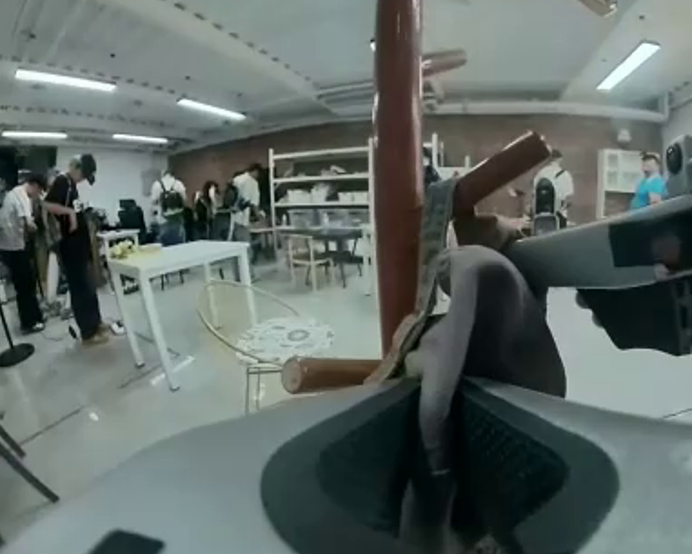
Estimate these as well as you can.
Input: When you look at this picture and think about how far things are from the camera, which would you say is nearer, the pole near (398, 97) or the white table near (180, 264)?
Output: the pole
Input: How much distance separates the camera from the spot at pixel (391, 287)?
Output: 18.1 cm
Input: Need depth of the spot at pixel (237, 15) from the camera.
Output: 206.5 cm
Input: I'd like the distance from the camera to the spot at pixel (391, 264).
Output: 17.6 cm
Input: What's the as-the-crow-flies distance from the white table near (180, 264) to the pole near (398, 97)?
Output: 182.5 cm
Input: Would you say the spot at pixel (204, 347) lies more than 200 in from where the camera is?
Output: no
